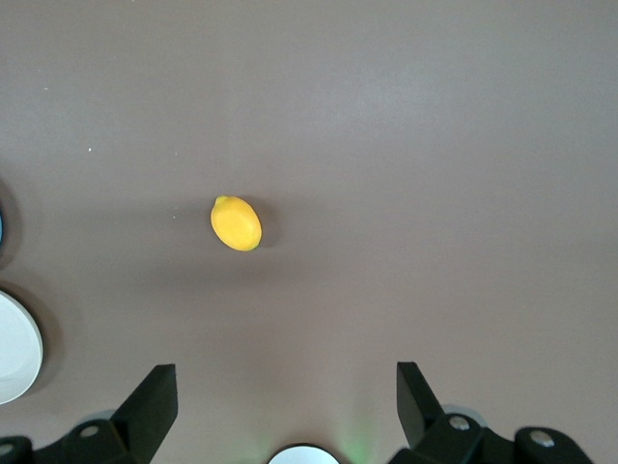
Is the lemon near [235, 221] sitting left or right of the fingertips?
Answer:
left
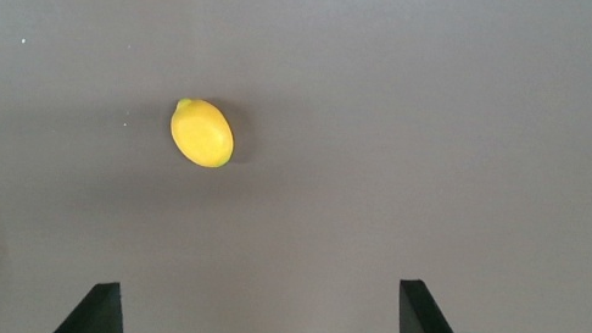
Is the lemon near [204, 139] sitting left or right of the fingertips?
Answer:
left
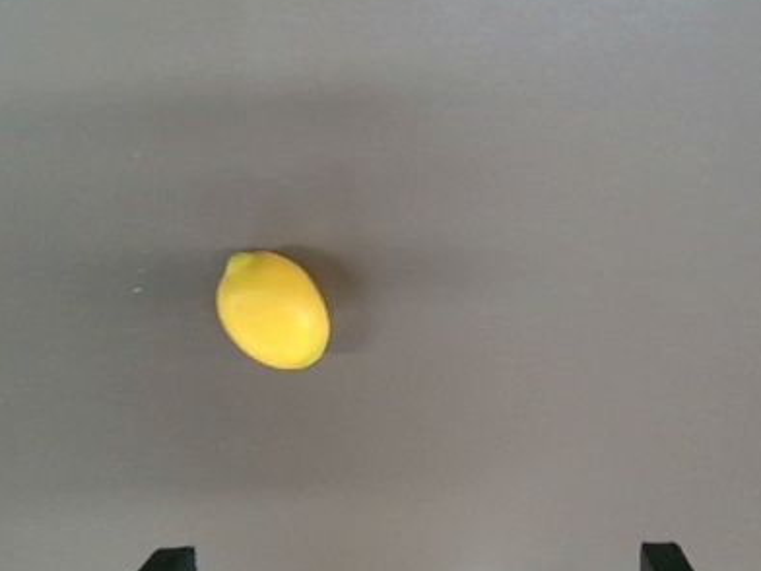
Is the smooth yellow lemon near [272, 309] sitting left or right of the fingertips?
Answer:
left
